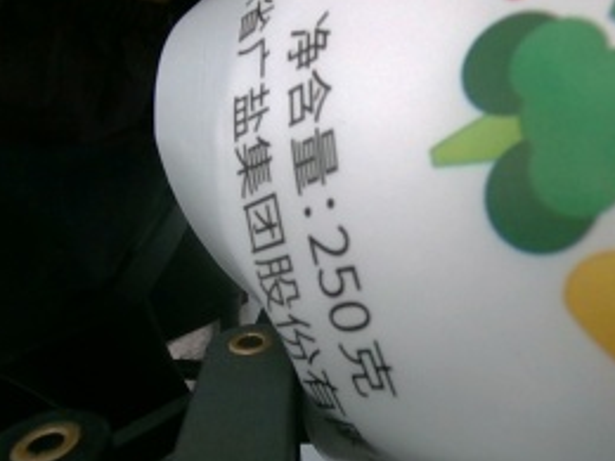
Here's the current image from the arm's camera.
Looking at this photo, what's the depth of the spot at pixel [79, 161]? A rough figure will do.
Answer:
19cm
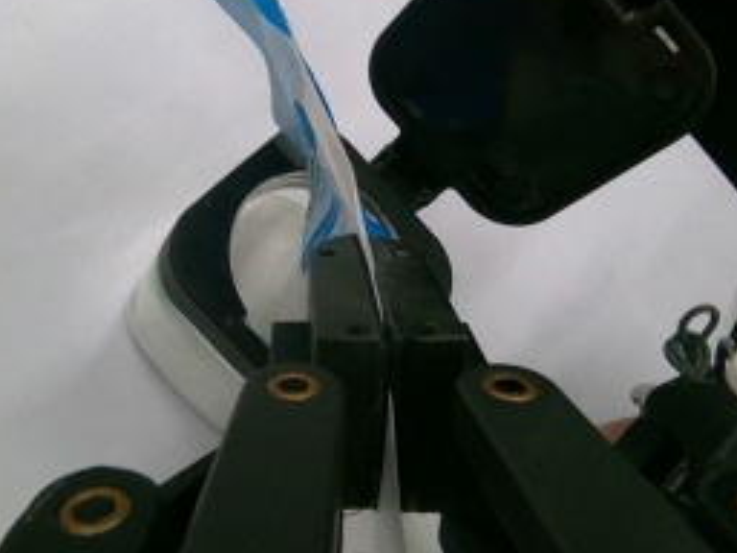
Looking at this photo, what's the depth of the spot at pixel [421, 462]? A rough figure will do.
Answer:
9cm
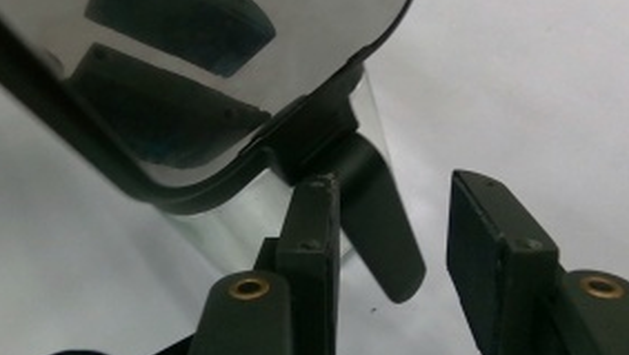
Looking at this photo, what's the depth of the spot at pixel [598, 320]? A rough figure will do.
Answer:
6cm
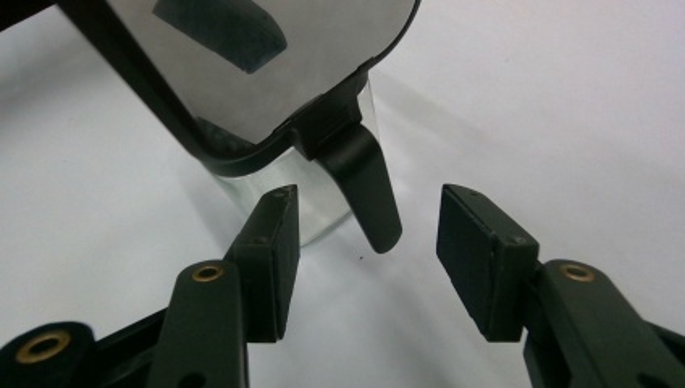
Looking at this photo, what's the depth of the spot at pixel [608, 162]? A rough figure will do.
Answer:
17cm
